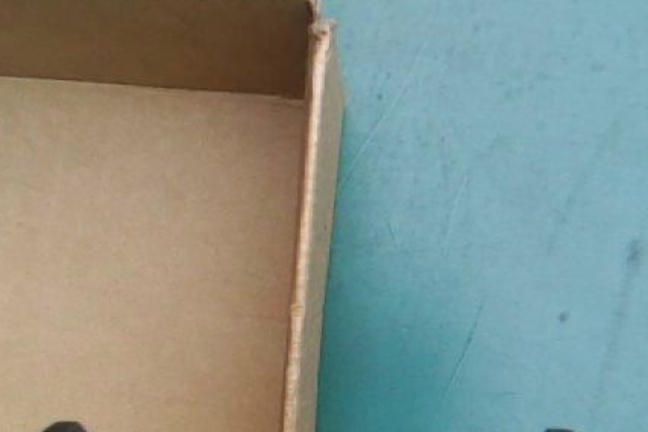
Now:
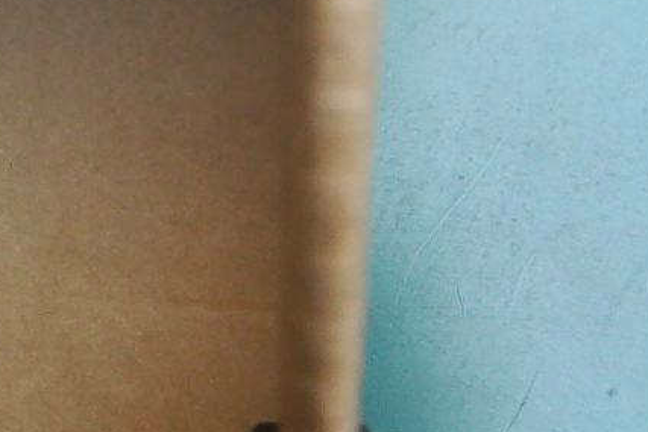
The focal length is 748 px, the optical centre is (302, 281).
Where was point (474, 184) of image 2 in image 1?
[395, 103]
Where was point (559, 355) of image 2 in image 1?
[504, 283]
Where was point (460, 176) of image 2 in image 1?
[380, 96]
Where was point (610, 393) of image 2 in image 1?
[562, 318]
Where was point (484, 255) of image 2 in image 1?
[414, 182]
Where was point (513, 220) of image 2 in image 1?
[442, 139]
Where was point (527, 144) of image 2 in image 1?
[450, 52]
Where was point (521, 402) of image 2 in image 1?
[468, 338]
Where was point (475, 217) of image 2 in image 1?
[400, 140]
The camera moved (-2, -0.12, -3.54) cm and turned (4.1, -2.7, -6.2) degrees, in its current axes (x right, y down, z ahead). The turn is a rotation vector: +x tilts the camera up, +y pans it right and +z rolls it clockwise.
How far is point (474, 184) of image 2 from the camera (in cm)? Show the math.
Match in image 1: (395, 103)
Lens distortion: small
Corrected for the turn = (395, 103) rotated by (-4.1, 2.7, 6.2) degrees = (445, 170)
Parallax in x = 445 - 474 = -29 px
Pixels from centre = 445 - 302 = 143 px
Depth = (focal length * move right - pixels from centre * move ahead) / parallax = (748 * (-2) - 143 * (-3.54)) / (-29) = (-1496 - (-506.22)) / (-29) = -989.78 / (-29) = 34.1 cm
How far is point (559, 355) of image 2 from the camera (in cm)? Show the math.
Match in image 1: (504, 283)
Lens distortion: small
Corrected for the turn = (504, 283) rotated by (-4.1, 2.7, 6.2) degrees = (539, 361)
Parallax in x = 539 - 559 = -20 px
Pixels from centre = 539 - 302 = 237 px
Depth = (focal length * move right - pixels from centre * move ahead) / parallax = (748 * (-2) - 237 * (-3.54)) / (-20) = (-1496 - (-838.98)) / (-20) = -657.02 / (-20) = 32.9 cm
